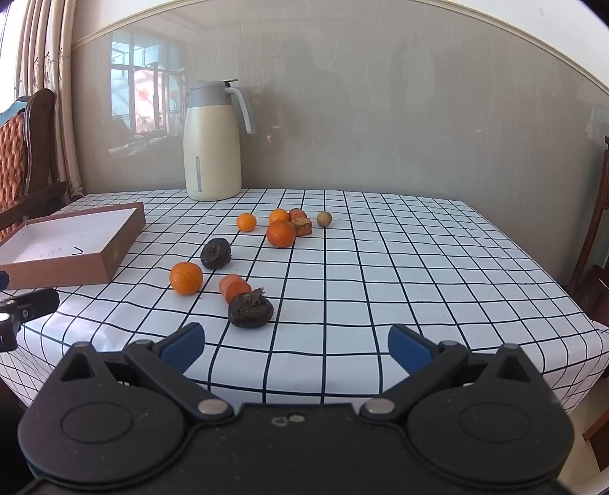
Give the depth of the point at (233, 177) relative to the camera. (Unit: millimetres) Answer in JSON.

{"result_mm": 619}

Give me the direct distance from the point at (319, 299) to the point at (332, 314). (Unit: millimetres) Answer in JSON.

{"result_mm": 29}

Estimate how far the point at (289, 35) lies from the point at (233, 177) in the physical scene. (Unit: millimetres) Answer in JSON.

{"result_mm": 390}

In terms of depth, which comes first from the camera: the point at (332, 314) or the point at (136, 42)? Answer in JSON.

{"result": "point at (332, 314)"}

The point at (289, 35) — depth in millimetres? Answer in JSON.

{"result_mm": 538}

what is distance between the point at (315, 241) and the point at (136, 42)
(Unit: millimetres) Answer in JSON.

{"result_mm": 789}

